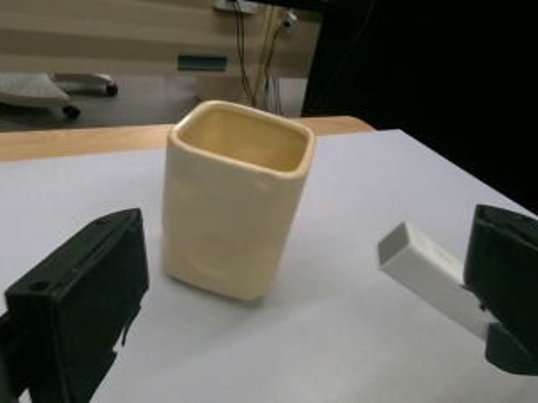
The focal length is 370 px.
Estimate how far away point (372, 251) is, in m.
0.34
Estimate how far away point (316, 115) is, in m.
1.52
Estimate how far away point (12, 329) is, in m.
0.06
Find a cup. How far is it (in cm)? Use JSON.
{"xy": [236, 197], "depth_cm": 20.2}
